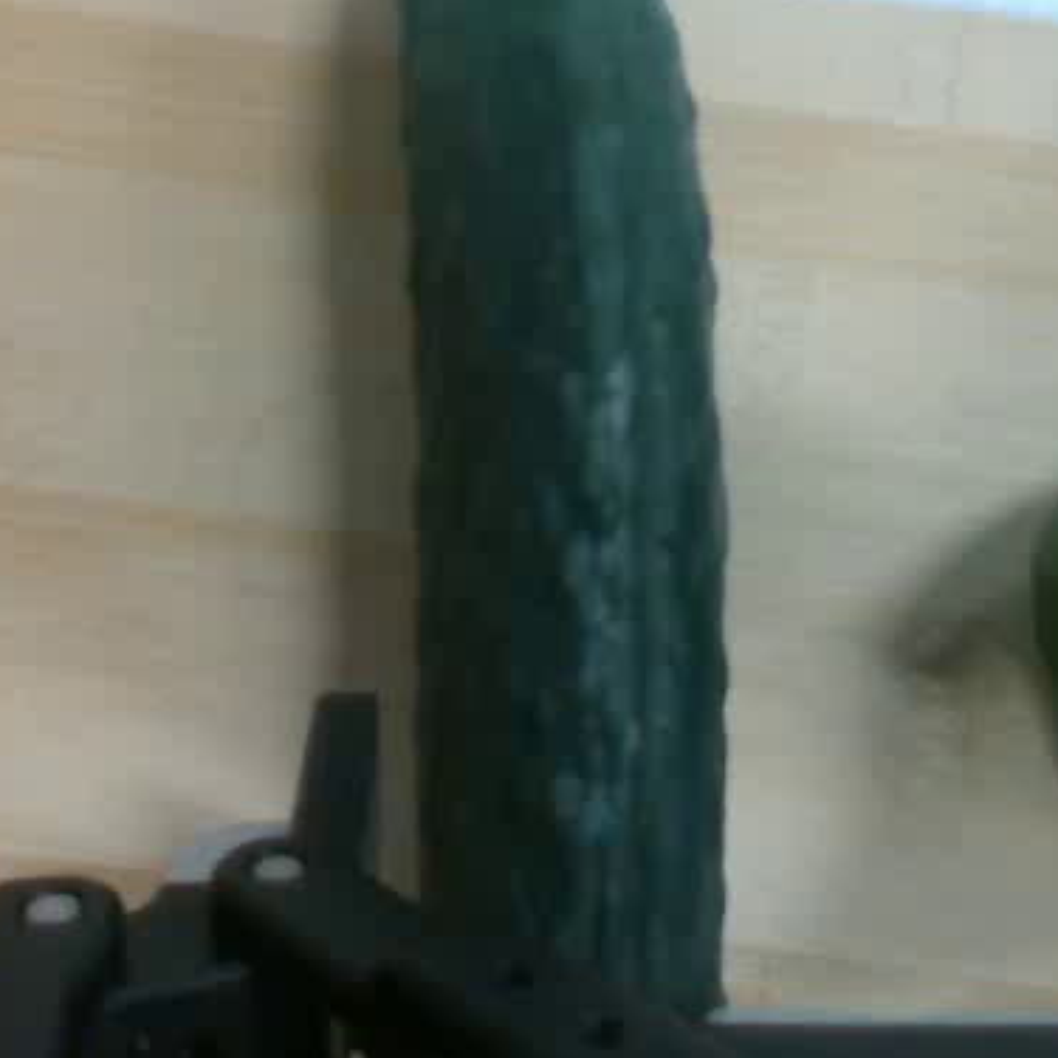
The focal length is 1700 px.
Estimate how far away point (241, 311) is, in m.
0.241
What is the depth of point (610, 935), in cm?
17.4
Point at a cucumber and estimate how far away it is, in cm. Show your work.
Location: (562, 283)
Edge pixels: (418, 402), (711, 394)
Size in pixels = √((711 - 418)² + (402 - 394)²) = 293 px
Real size ≈ 3.5 cm
Distance from the camera = focal length × real size / size in pixels = 1700 × 3.5 / 293 = 20.3 cm
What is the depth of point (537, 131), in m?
0.195
